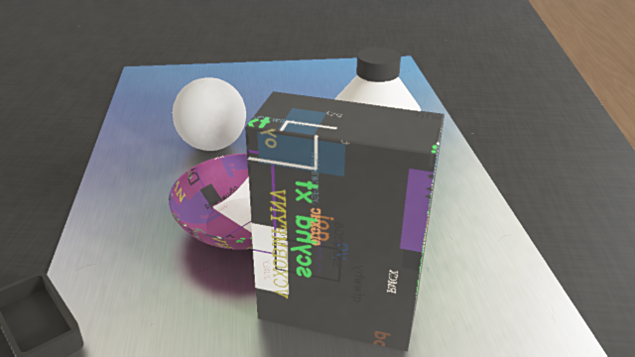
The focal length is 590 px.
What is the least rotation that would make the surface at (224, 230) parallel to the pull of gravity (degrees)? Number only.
90
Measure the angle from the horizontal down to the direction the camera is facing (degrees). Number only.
34
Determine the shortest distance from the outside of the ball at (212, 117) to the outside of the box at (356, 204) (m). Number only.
0.158
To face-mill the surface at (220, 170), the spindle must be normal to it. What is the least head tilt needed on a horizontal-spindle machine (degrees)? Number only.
32
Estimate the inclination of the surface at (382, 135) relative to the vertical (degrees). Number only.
90
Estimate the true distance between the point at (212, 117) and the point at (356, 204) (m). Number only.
0.240
